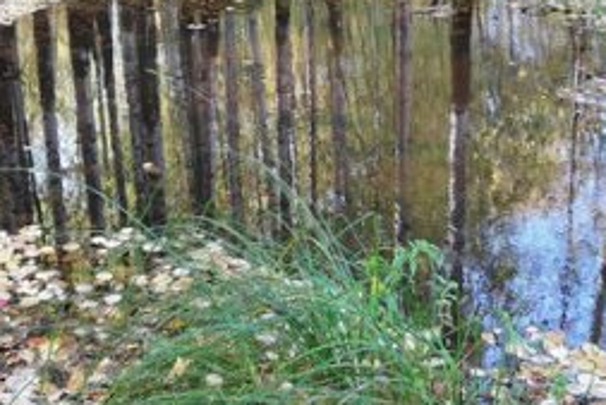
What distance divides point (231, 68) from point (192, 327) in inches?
202

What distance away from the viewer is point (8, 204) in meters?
5.27

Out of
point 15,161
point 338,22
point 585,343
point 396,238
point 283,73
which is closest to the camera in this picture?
point 585,343

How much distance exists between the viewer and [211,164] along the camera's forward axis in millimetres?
5818

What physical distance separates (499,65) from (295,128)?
7.70 feet

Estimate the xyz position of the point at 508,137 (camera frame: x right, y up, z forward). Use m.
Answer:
(1.42, 0.45, 6.21)

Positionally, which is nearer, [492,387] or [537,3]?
[492,387]

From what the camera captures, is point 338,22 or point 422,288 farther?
point 338,22

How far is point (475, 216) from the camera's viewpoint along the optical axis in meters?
5.13

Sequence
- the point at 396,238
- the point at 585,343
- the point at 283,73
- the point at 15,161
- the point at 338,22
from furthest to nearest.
the point at 338,22, the point at 283,73, the point at 15,161, the point at 396,238, the point at 585,343

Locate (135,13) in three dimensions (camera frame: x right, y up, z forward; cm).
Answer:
(-184, 207, 961)

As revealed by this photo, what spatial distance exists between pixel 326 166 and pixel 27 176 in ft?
6.26

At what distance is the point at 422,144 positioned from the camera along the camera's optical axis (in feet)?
20.0

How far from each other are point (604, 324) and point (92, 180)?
10.2 feet

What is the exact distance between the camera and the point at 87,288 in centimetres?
437

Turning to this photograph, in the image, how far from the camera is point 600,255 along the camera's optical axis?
4749 millimetres

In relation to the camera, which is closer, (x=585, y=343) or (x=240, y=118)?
(x=585, y=343)

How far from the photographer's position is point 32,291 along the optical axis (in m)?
4.34

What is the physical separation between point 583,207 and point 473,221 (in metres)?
0.71

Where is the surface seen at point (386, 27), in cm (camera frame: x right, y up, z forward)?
(86, 179, 903)

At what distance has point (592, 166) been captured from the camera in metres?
5.79

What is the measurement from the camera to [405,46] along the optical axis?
8379 mm

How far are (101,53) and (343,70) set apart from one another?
2.30m
